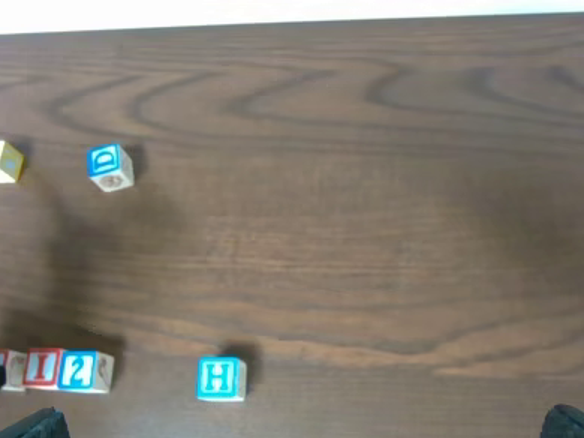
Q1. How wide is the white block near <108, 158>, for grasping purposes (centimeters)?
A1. roughly 3.9 centimeters

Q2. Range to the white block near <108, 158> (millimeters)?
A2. roughly 437 millimeters

